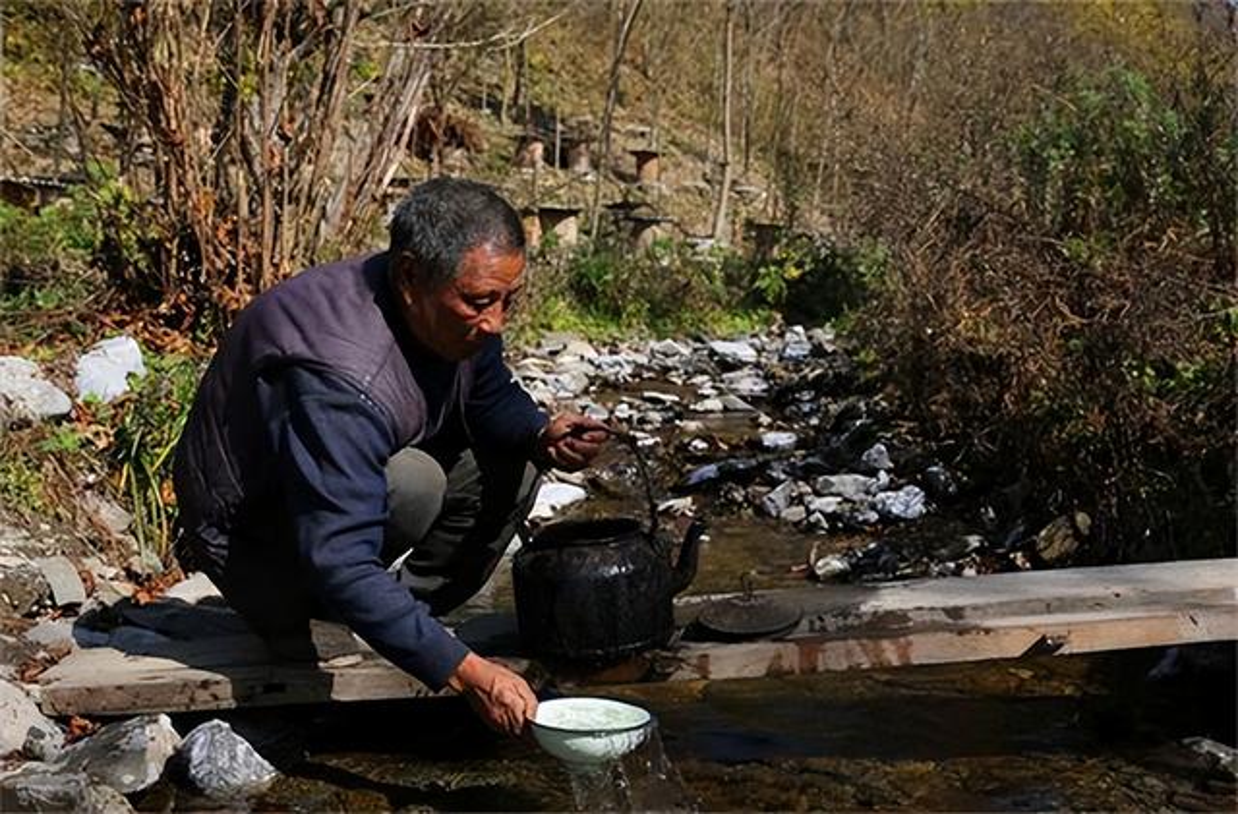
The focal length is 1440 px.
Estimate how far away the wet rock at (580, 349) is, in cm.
1004.7
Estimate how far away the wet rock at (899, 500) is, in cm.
586.3
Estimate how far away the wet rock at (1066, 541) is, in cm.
501.2
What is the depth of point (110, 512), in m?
4.738
